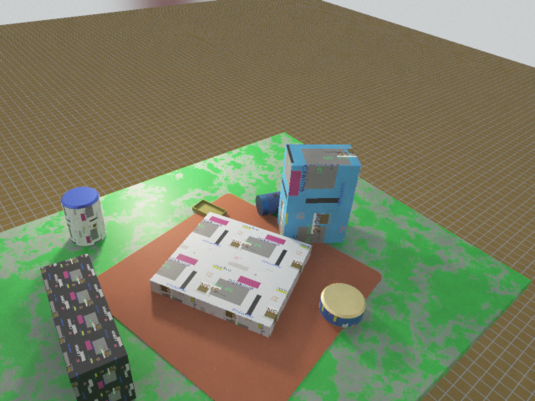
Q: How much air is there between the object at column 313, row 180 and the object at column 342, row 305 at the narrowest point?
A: 14.9 cm
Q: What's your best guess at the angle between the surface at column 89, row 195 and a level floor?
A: 0 deg
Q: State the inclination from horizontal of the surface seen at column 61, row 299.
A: 0 deg
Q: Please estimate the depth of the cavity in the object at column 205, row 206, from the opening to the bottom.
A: 0.8 cm
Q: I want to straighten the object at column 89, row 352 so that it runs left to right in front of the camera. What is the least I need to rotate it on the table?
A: 59 deg
